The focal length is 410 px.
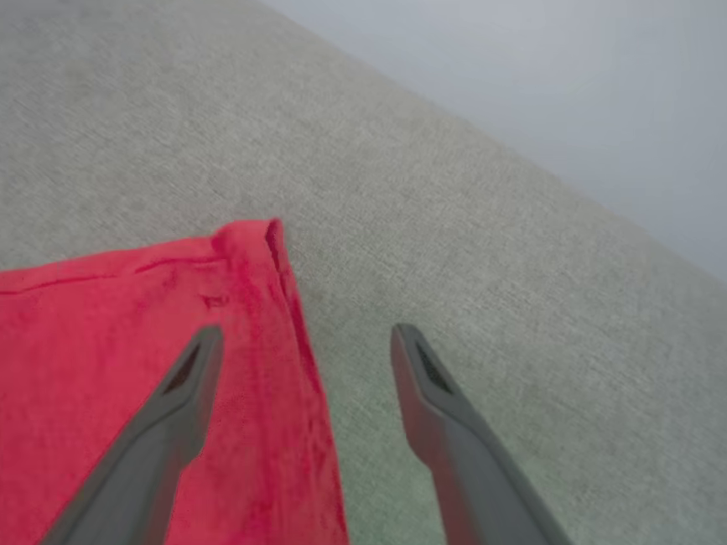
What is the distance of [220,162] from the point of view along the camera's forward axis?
191 millimetres

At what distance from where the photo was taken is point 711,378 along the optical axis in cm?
21.4

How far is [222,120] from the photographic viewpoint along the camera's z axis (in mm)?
202

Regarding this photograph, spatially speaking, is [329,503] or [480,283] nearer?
[329,503]

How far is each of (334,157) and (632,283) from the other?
0.159 metres

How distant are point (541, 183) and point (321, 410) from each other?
16.8 cm

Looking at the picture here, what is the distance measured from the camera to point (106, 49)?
203 millimetres

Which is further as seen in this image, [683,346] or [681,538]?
[683,346]

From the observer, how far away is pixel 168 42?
0.706 ft

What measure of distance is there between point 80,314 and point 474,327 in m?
0.163

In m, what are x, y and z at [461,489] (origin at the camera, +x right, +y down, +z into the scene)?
(0.016, 0.036, 0.074)

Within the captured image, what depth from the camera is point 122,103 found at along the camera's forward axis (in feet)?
0.627

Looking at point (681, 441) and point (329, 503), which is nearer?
point (329, 503)

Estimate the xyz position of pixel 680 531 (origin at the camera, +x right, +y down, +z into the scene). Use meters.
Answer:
(0.124, 0.102, 0.180)

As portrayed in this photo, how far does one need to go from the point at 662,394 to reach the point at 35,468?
25.3 centimetres

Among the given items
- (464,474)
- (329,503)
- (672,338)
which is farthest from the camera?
(672,338)

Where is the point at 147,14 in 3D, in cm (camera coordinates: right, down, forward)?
(-12.4, -15.1, 22.1)

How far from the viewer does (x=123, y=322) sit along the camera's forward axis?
15.1 cm

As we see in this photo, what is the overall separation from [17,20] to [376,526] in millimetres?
306

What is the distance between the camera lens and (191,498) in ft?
0.449

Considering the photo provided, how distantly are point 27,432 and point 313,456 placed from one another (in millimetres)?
101

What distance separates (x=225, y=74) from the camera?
21.6 cm

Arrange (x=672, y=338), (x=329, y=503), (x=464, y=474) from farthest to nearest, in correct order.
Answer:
(x=672, y=338), (x=329, y=503), (x=464, y=474)
